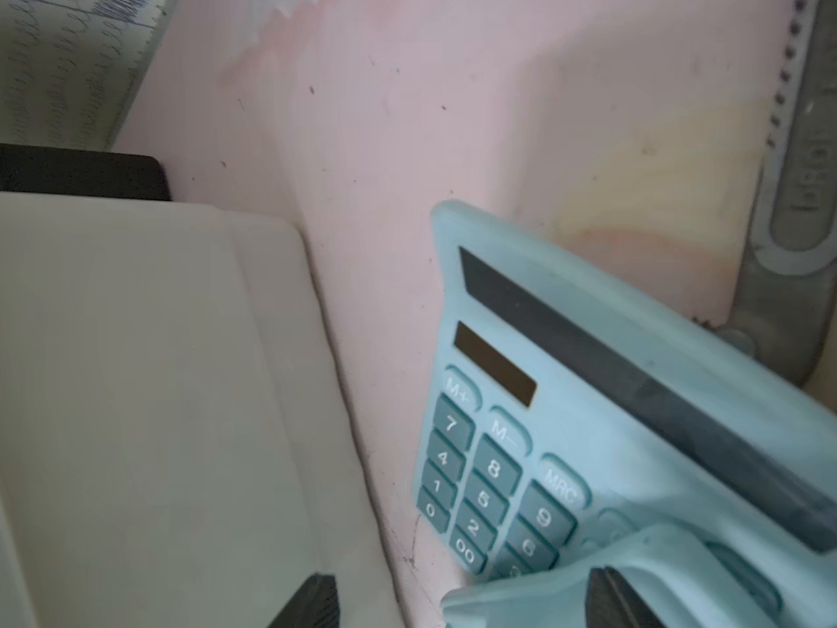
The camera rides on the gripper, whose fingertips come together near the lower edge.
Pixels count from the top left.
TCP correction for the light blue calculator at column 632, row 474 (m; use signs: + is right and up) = [+0.04, +0.01]
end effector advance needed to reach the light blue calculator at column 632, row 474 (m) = 0.02
